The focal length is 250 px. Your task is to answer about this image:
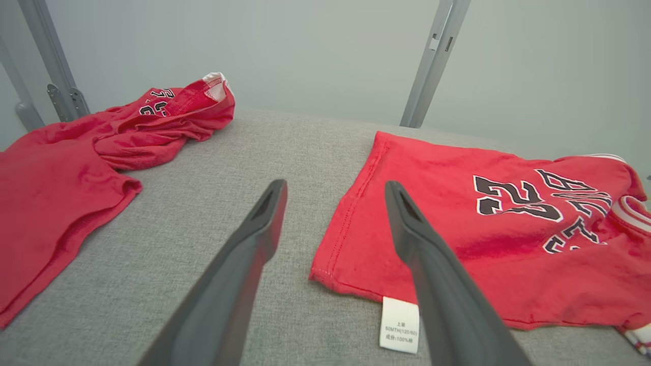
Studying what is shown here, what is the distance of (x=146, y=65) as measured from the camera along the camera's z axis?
66.0 cm

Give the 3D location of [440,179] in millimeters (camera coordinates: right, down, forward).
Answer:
(141, 5, 302)

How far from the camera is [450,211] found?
10.32 inches

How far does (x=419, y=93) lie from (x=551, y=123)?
0.461 metres

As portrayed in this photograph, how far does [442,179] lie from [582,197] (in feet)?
0.514

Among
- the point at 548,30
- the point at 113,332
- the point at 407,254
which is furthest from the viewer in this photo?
the point at 548,30

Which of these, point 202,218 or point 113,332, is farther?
point 202,218

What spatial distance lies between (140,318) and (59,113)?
0.940m

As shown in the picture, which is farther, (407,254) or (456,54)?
(456,54)

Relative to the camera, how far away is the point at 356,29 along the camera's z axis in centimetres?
61.5

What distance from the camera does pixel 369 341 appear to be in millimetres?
166

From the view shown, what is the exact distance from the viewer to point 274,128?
14.76 inches

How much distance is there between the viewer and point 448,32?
623 mm

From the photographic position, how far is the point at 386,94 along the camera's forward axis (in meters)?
0.714

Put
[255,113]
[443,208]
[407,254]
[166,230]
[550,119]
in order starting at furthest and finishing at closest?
1. [550,119]
2. [255,113]
3. [443,208]
4. [166,230]
5. [407,254]

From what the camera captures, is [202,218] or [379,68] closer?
[202,218]

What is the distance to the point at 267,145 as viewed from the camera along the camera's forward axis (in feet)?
1.080

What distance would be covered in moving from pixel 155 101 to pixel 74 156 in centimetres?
11.8

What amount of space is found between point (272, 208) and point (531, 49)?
873 millimetres

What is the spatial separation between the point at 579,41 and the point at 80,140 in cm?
107.3

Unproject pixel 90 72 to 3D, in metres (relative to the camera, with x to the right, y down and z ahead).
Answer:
(-0.664, -0.290, 0.667)

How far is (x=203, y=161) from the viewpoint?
0.285m

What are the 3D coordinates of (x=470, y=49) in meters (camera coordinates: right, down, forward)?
(0.388, -0.337, 0.646)
